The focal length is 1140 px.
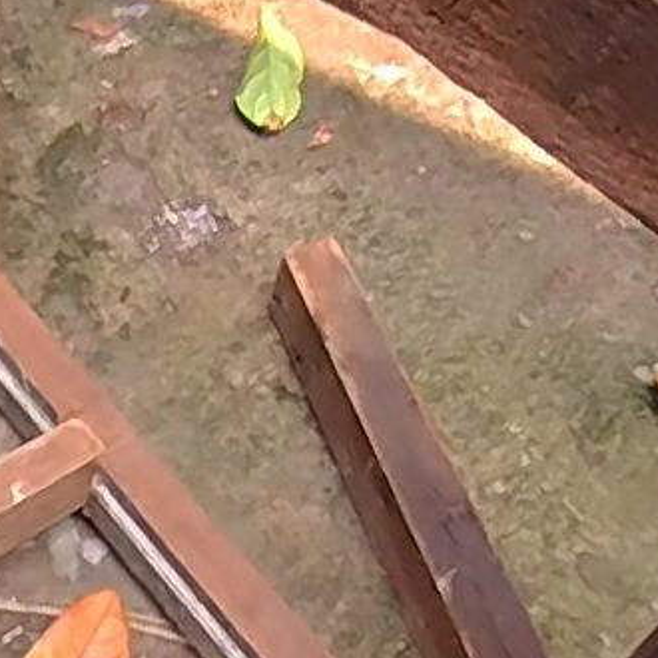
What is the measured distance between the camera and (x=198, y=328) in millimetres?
775

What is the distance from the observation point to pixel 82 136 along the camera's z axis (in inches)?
34.16

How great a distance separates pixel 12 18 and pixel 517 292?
476 mm

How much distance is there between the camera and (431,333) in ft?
2.579

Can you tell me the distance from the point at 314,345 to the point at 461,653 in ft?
0.681

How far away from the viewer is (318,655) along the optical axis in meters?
0.589

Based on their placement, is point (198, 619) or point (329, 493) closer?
point (198, 619)

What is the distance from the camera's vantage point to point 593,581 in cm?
69.1

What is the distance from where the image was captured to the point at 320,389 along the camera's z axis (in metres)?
0.721

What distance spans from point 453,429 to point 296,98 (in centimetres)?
31.1

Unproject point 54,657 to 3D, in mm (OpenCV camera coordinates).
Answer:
(-152, 182, 634)

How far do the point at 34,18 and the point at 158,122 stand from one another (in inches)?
6.22

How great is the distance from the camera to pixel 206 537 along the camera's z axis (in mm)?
619

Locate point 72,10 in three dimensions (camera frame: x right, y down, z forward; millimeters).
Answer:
(-217, -269, 947)

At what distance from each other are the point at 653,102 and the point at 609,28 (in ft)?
0.073

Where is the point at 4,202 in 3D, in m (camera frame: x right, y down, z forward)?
(-0.235, -0.092, 0.815)

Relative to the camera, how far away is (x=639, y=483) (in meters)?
0.736

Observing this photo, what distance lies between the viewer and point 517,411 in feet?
2.472

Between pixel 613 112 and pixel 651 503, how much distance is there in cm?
47.0
